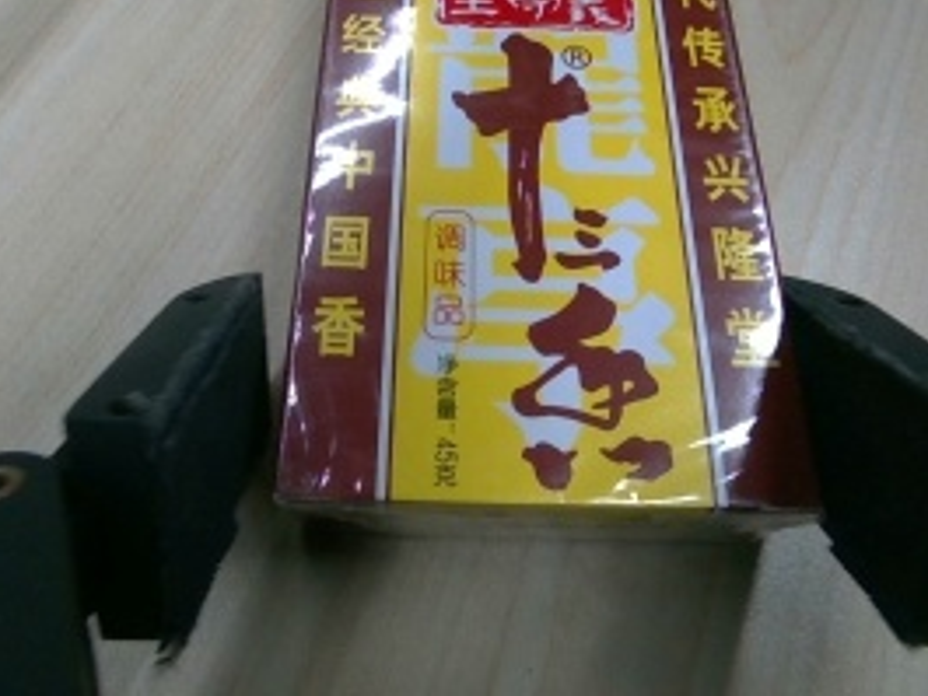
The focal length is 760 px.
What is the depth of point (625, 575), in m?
0.102
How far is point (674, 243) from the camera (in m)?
0.082
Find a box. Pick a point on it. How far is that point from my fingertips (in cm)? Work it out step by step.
Where the fingertips would meet: at (509, 327), depth ≈ 11.4 cm
Box: at (541, 372), depth ≈ 7.6 cm
Ahead = object depth − fingertip depth = 7.6 − 11.4 = -3.8 cm
Right of the fingertips ≈ 0.0 cm
Down from the fingertips ≈ 0.2 cm
Distance = √(ahead² + right² + down²) = √((-3.8)² + 0.0² + 0.2²) = 3.8 cm
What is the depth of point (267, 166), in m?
0.125
